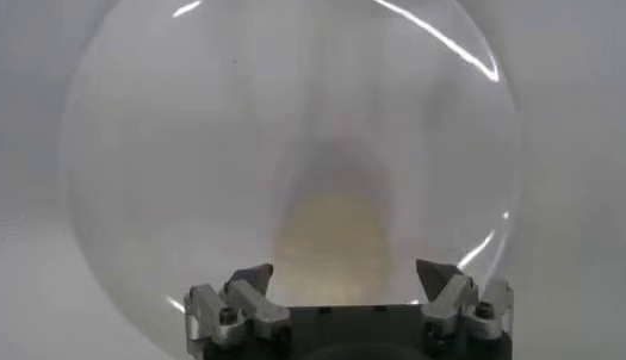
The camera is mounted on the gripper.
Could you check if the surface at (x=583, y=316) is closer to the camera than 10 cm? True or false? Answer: False.
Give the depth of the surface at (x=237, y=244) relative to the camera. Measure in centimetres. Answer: 28.9 cm.
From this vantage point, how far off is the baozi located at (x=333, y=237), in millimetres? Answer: 289 mm.
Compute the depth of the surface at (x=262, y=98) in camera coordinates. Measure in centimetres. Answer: 29.5 cm.
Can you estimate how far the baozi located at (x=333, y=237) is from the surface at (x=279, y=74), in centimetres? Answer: 12.8 cm.
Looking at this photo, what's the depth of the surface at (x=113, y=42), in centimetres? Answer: 27.4 cm.
